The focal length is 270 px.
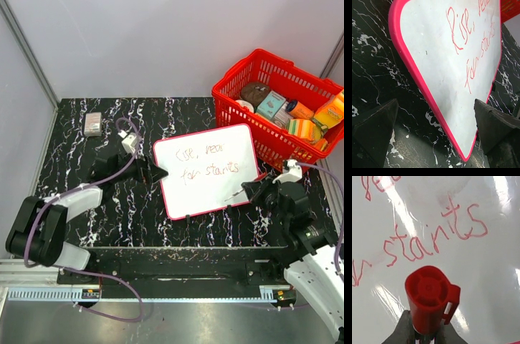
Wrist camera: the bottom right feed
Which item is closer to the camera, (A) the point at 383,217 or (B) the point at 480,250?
(B) the point at 480,250

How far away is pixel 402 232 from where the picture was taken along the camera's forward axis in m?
0.279

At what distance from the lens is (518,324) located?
25.7 centimetres

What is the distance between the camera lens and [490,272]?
25.6 centimetres

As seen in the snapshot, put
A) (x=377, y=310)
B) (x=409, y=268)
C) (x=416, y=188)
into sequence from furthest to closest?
(x=377, y=310), (x=409, y=268), (x=416, y=188)

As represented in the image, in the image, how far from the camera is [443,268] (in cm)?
27.2

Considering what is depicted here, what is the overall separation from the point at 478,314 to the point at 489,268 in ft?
0.164

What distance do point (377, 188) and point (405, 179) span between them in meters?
0.033

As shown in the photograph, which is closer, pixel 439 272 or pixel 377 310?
pixel 439 272

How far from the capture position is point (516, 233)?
0.786ft

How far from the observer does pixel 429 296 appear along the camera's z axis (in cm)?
8.3

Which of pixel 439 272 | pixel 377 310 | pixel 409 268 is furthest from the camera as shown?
pixel 377 310

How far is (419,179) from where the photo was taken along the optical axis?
26.0 centimetres

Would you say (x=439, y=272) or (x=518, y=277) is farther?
(x=518, y=277)

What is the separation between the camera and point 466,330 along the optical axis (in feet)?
0.916

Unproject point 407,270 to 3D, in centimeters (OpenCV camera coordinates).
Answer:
(-3.1, 1.2, 28.7)

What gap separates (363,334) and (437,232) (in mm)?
167

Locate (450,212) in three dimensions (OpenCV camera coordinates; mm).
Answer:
(14, -44, 256)

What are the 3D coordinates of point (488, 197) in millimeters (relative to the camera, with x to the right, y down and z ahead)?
(47, -55, 241)

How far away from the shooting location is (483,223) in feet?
0.814

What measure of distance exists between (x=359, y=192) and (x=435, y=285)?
0.229m

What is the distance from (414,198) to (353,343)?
0.206 meters

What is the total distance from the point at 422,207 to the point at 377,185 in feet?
0.174
